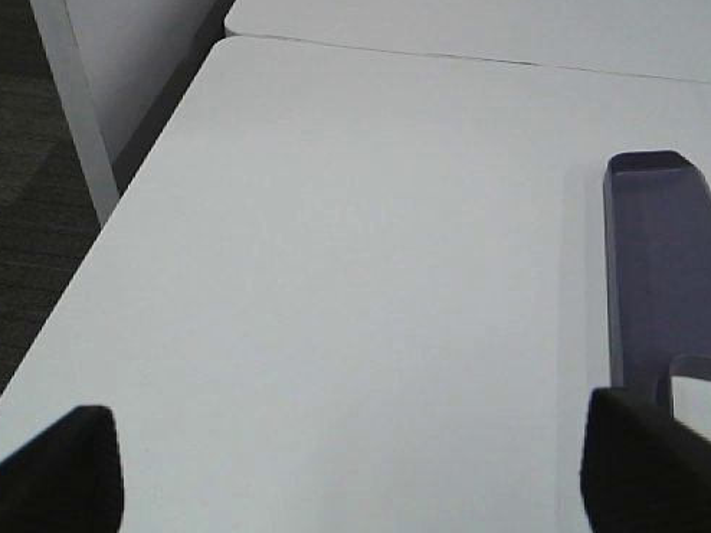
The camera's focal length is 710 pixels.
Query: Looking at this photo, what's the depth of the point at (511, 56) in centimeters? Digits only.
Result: 65.2
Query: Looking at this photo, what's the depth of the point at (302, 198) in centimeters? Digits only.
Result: 52.4
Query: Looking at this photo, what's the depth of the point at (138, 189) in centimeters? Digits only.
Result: 52.7
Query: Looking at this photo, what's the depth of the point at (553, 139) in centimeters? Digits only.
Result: 57.7
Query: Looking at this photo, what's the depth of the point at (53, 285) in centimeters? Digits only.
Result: 140.4
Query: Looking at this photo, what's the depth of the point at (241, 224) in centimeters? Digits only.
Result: 50.5
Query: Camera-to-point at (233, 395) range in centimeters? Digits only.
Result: 41.5
